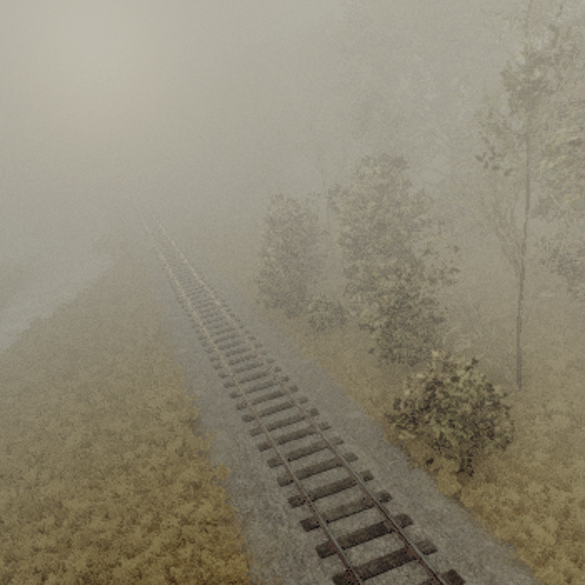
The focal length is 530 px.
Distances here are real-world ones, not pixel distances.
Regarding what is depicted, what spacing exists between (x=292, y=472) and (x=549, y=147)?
36.0 ft

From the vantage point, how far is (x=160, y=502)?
15831 mm

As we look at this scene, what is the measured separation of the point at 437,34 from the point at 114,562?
29.3 m

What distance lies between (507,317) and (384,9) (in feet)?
72.1

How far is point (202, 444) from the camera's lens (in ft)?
58.6

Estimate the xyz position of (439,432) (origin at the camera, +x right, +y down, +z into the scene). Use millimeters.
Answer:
(3917, 3863, 14658)

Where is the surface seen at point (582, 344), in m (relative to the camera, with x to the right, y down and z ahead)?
(10.55, 2.02, 20.69)

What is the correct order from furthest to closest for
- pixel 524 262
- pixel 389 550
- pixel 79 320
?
pixel 79 320, pixel 524 262, pixel 389 550

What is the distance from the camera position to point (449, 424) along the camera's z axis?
51.9ft

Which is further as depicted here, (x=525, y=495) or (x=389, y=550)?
(x=525, y=495)

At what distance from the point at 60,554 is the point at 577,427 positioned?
15.8 m

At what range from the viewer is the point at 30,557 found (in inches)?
550

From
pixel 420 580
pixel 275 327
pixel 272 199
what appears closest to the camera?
pixel 420 580

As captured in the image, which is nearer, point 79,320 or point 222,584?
point 222,584

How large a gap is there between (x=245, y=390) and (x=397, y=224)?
9098mm

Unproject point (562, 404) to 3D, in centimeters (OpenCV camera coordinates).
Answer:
(833, 358, 1732)

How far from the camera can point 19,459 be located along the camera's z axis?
19.8 metres

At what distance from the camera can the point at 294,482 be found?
15093 mm

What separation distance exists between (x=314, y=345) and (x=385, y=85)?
1787 cm

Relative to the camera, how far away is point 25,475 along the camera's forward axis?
17953mm

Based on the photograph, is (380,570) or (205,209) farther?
(205,209)
